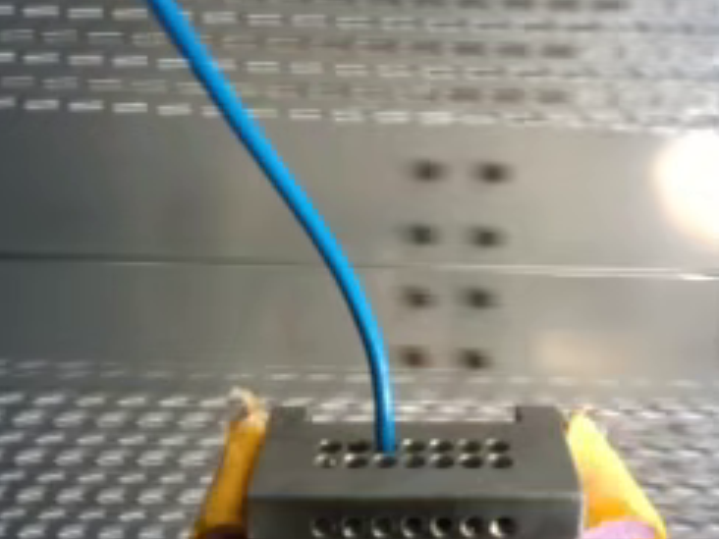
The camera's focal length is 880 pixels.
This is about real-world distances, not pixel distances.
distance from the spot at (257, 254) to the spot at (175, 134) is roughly 0.066 m
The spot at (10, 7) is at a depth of 0.411 m.
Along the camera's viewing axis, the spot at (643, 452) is 0.435 m out.
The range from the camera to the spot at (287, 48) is 0.409 m.
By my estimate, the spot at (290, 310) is 0.429 m from the camera.
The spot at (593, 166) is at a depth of 0.412 m.
